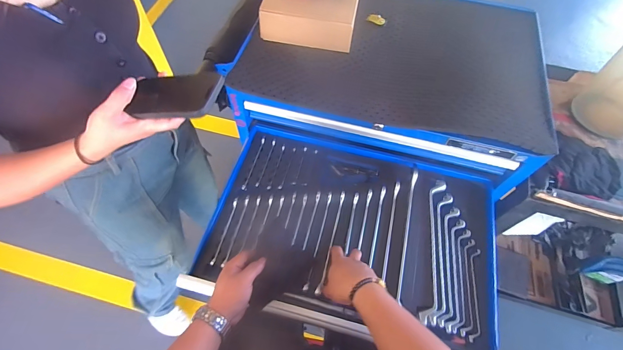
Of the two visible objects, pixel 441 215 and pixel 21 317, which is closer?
pixel 441 215

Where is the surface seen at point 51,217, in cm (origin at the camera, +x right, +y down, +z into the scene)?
(-162.2, 26.7, 198.2)

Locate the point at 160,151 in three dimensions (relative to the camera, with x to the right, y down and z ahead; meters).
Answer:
(-0.340, -0.052, 0.712)

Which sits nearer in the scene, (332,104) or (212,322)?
(212,322)

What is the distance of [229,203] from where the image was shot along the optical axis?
27.73 inches

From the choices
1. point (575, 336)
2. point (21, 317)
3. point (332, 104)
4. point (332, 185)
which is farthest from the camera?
point (21, 317)

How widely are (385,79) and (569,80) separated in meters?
0.60

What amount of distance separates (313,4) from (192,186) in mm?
641

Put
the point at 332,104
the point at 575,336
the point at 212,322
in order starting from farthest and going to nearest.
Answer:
the point at 575,336 > the point at 332,104 > the point at 212,322

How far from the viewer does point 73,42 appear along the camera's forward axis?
472 mm

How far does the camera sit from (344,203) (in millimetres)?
707

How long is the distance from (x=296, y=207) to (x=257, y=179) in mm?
119

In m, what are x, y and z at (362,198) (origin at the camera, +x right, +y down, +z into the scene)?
(0.115, 0.053, 0.709)

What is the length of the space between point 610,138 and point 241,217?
924 mm

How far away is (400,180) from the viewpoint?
2.373ft

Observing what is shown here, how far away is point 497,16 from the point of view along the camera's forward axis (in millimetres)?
770

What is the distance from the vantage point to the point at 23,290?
1.67 metres

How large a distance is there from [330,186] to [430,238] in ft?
0.80

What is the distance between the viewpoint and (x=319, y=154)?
30.71 inches

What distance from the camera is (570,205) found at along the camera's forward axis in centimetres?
66.1

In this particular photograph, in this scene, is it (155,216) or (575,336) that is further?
(575,336)

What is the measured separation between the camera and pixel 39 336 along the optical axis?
1.70m

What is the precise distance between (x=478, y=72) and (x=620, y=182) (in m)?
0.44
